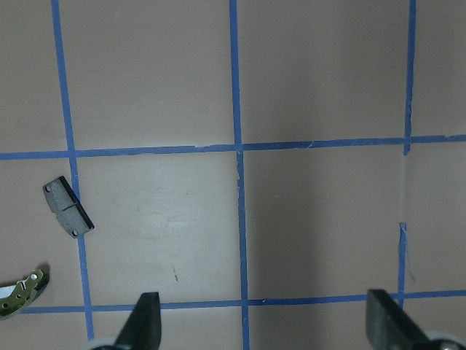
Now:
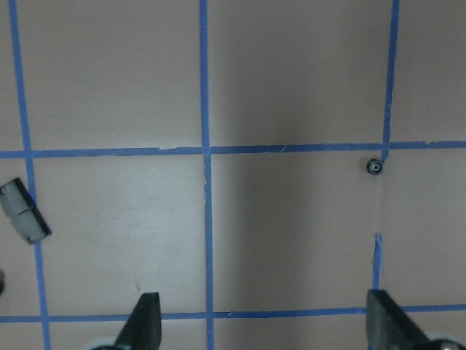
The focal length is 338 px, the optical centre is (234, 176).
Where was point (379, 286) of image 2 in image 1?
[405, 273]
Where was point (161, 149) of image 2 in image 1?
[196, 146]
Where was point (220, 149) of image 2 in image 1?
[251, 145]
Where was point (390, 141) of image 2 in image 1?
[412, 135]
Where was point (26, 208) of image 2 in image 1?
[71, 204]
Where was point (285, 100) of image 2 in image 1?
[312, 98]
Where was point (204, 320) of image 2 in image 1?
[240, 308]
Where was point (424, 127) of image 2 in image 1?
[444, 121]
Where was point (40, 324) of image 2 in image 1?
[84, 313]
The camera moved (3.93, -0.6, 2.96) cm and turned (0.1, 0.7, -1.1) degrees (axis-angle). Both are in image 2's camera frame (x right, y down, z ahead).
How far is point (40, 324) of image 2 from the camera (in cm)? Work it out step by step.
Same point in image 1: (84, 313)
Lens distortion: small
With the camera's turn undone = (84, 313) rotated by (-0.1, -0.7, 1.1) degrees = (76, 311)
Disparity in x = 76 - 40 = 36 px
Pixels from centre = 76 - 234 = -158 px
Depth = (focal length * move right - pixels from centre * move ahead) / disparity = (338 * 3.93 - (-158) * 2.96) / 36 = (1328.34 - (-467.68)) / 36 = 1796.02 / 36 = 49.9 cm
